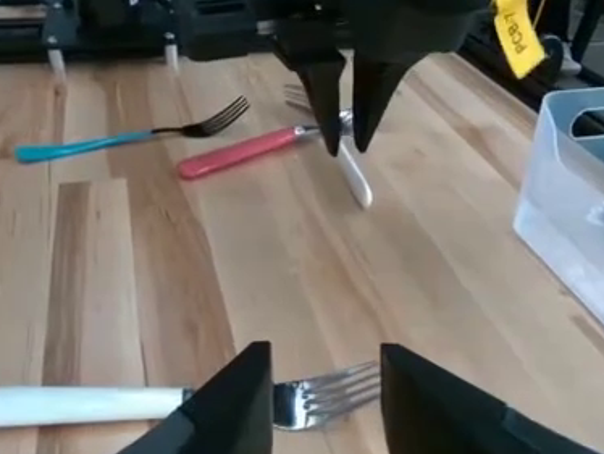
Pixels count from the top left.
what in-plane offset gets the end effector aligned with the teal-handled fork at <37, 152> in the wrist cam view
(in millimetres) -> 187 left and 4 up
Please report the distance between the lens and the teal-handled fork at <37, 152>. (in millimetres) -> 373
